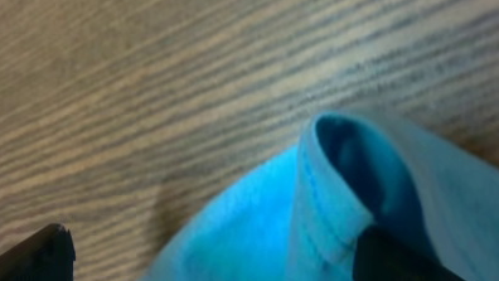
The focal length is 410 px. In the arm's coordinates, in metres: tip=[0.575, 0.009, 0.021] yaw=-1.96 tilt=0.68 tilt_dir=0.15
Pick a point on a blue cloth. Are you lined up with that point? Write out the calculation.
Blue cloth: at (251, 269)
Going straight down, the gripper lands at: (241, 232)
Gap right in the picture ≈ 0.003 m
Gap up in the picture ≈ -0.010 m
Picture right, in the arm's axes = (cos(yaw), sin(yaw)) = (cos(-1.96), sin(-1.96)) = (-0.379, -0.925)
Picture up, in the arm's axes = (-sin(yaw), cos(yaw)) = (0.925, -0.379)
Move = gap right × picture right + gap up × picture up = 0.003 × (-0.379, -0.925) + (-0.010) × (0.925, -0.379) = (-0.010, 0.001) m
Goal = tip + move = (0.575, 0.009) + (-0.010, 0.001) = (0.565, 0.010) m
Distance to move = √((-0.010)² + 0.001²) = 0.010 m
Lined up (within 0.02 m)? 0.010 < 0.02, so yes
